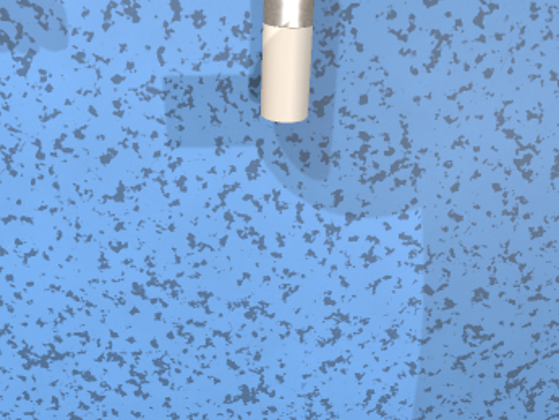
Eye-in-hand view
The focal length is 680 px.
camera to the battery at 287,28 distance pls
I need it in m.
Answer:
Approximately 0.186 m.
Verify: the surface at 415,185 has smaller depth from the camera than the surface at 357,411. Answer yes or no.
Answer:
Yes.
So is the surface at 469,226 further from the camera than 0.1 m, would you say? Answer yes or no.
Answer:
Yes.
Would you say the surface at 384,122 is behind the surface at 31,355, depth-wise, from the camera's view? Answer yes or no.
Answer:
No.
